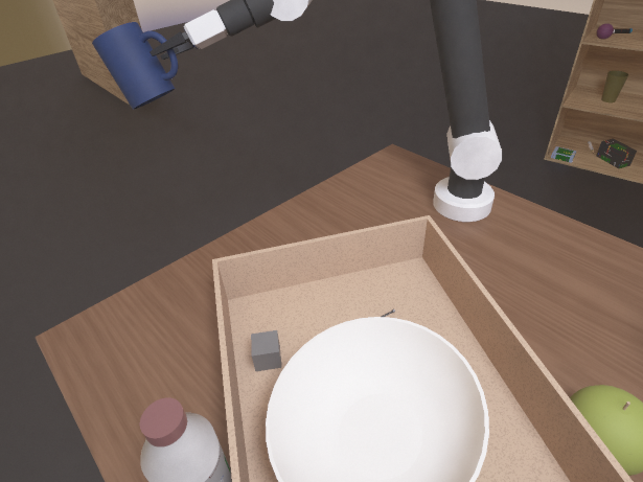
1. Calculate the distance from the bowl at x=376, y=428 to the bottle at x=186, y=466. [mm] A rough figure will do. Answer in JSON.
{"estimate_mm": 175}
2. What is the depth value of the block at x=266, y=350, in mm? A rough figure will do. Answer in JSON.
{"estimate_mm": 495}
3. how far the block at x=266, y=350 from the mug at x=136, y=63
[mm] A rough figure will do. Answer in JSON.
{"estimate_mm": 448}
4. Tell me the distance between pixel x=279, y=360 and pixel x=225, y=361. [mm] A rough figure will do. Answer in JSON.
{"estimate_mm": 82}
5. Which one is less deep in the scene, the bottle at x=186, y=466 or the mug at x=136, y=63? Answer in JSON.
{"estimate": "bottle"}
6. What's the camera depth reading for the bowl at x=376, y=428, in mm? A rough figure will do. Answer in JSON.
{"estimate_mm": 411}
